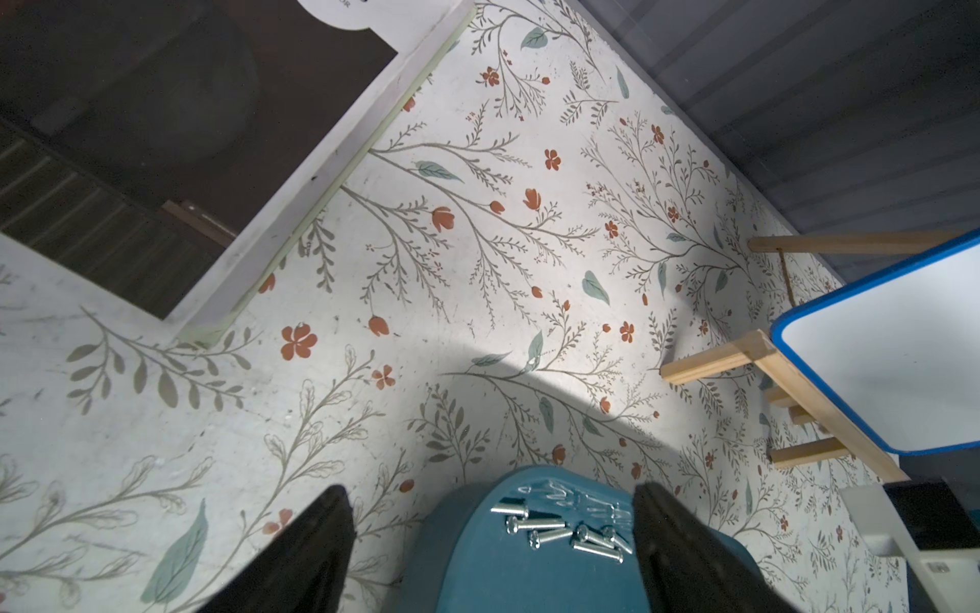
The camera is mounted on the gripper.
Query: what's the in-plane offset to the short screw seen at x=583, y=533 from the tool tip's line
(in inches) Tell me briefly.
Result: Adjust 2.4 in to the right and 5.3 in down.
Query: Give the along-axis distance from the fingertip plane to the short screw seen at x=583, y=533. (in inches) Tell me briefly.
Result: Something like 2.9 in.
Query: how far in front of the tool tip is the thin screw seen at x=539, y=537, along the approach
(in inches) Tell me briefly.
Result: 2.5 in from the fingertips.
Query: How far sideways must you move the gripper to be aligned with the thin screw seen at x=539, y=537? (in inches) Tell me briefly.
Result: Just about 1.2 in to the right.
